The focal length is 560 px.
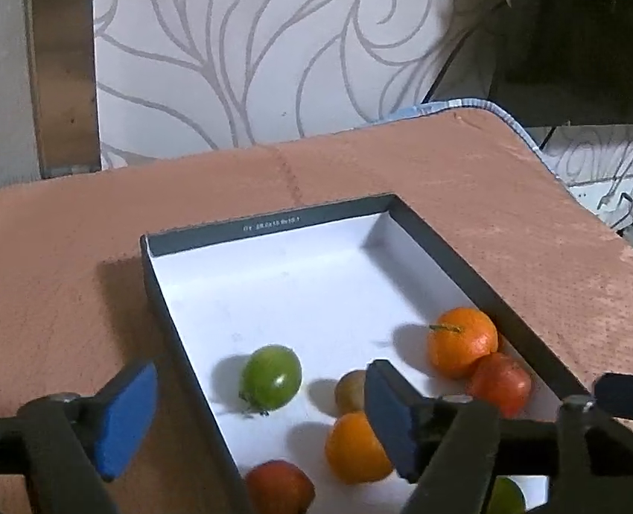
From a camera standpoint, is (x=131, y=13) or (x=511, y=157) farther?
(x=511, y=157)

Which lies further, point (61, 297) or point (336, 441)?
point (61, 297)

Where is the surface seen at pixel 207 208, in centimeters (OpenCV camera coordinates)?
(-8.0, -3.6, 40.6)

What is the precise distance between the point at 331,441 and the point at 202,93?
16.81 inches

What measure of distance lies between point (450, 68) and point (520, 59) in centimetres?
8.7

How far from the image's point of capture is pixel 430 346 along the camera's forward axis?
30.2 cm

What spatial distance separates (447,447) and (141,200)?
0.36 m

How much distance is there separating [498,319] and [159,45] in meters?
0.41

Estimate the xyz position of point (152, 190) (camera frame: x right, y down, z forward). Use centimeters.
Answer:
(-12.7, -5.2, 41.7)

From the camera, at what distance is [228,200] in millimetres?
420

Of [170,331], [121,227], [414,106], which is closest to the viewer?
[170,331]

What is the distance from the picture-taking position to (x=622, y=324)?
14.43 inches

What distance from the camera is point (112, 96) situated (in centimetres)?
51.4

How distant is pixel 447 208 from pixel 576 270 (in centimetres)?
12.0

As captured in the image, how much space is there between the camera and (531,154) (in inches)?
23.04

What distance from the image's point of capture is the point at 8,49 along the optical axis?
1.273ft

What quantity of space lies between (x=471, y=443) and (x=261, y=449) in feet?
0.60

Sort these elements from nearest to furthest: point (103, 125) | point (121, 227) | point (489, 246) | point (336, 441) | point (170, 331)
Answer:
point (336, 441) < point (170, 331) < point (121, 227) < point (489, 246) < point (103, 125)

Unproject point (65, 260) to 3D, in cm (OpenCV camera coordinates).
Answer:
(-16.3, 0.3, 33.8)

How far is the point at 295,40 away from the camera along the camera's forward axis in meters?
0.57

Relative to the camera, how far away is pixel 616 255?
0.44 m

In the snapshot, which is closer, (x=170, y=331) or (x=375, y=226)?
(x=170, y=331)

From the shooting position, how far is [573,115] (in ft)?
2.32
